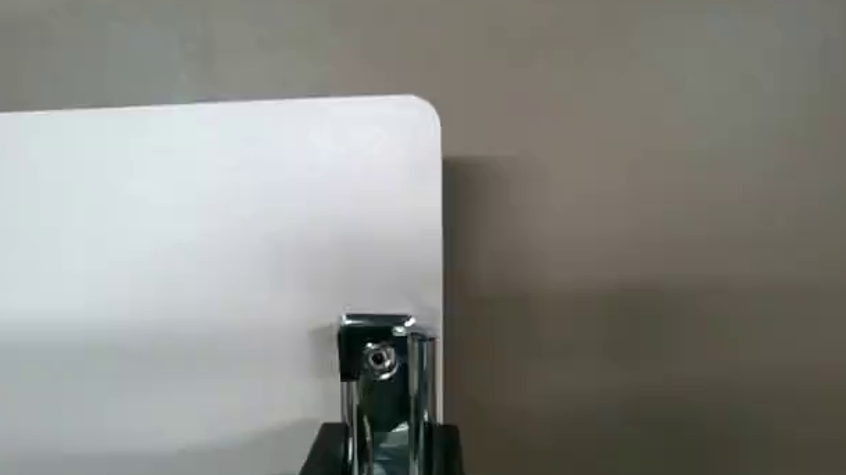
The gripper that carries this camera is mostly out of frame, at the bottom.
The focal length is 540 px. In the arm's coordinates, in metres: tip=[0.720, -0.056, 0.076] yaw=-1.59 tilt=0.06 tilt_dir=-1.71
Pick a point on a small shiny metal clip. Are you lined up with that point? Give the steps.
Small shiny metal clip: pixel (385, 354)
Going straight down, the gripper lands at: (392, 453)
Offset right in the picture ≈ -0.001 m
Offset up in the picture ≈ 0.033 m
Picture right, in the arm's axes = (cos(yaw), sin(yaw)) = (cos(-1.59), sin(-1.59)) = (-0.019, -1.000)
Picture up, in the arm's axes = (-sin(yaw), cos(yaw)) = (1.000, -0.019)
Move = offset right × picture right + offset up × picture up = -0.001 × (-0.019, -1.000) + 0.033 × (1.000, -0.019) = (0.033, 0.000) m
Goal = tip + move = (0.720, -0.056) + (0.033, 0.000) = (0.753, -0.056) m
Length of the move = √(0.033² + 0.000²) = 0.033 m
Lined up (within 0.02 m)? 0.033 ≥ 0.02, so no
